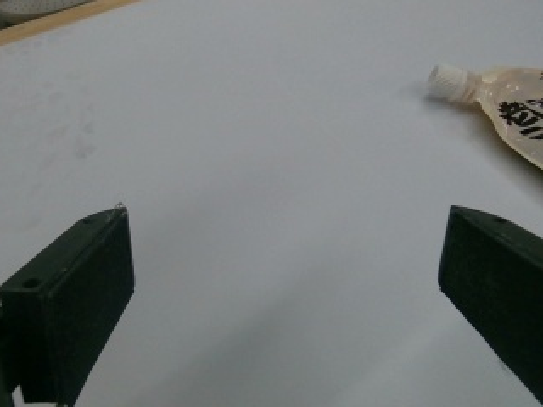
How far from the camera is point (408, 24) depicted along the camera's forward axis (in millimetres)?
307

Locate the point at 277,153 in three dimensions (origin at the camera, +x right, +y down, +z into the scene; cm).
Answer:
(0.3, -2.9, 21.5)

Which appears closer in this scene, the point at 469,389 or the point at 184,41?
the point at 469,389

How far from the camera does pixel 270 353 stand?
14.5cm

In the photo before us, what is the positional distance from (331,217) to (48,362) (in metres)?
0.14

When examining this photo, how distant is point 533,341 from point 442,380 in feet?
0.26

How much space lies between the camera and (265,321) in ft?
0.50

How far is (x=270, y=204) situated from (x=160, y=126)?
0.10 m

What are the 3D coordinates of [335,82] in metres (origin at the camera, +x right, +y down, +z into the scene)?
(0.044, -0.085, 0.259)

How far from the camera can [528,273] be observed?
73 millimetres

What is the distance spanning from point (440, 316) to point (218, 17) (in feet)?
0.97

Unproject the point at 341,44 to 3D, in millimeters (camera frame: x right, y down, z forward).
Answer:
(54, -124, 290)

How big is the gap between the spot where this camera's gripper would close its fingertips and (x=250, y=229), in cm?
7.1

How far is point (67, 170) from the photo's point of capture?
0.21 meters

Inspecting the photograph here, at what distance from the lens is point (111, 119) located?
238mm

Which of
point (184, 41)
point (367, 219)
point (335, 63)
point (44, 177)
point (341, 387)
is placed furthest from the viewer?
point (184, 41)

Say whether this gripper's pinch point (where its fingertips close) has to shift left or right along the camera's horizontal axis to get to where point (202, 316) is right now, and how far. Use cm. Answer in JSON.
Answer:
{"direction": "left", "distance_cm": 3.2}

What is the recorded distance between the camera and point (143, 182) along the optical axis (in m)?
0.20

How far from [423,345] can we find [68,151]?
0.712 feet

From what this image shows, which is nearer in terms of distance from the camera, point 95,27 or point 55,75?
point 55,75

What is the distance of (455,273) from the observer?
0.10 metres

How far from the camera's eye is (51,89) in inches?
10.31

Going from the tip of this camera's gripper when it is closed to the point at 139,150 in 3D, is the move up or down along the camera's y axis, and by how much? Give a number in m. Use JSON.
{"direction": "up", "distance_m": 0.039}

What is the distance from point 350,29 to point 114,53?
19.4cm

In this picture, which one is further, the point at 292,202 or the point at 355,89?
the point at 355,89

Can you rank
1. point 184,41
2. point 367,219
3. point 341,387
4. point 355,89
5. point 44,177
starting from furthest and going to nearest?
point 184,41
point 355,89
point 44,177
point 367,219
point 341,387

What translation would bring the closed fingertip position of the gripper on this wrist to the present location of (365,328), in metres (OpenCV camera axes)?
(0.035, 0.044, 0.039)
